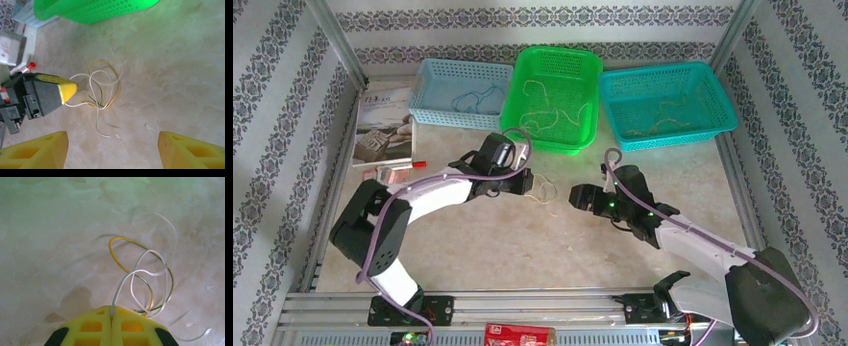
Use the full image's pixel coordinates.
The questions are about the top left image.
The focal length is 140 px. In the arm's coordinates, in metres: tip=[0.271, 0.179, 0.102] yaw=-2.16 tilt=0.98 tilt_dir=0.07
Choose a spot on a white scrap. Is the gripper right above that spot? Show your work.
White scrap: at (150, 128)
Going straight down, the gripper lands at: (165, 132)
Gap right in the image ≈ -0.019 m
Gap up in the image ≈ 0.004 m
Image right, in the arm's axes = (cos(yaw), sin(yaw)) = (cos(-2.16), sin(-2.16)) = (-0.556, -0.831)
Image up, in the arm's axes = (-sin(yaw), cos(yaw)) = (0.831, -0.556)
Move = gap right × image right + gap up × image up = -0.019 × (-0.556, -0.831) + 0.004 × (0.831, -0.556) = (0.014, 0.014) m
Goal = tip + move = (0.271, 0.179) + (0.014, 0.014) = (0.285, 0.193) m
Distance to move = √(0.014² + 0.014²) = 0.01980 m
Lined up (within 0.02 m)? 0.01980 < 0.02, so yes
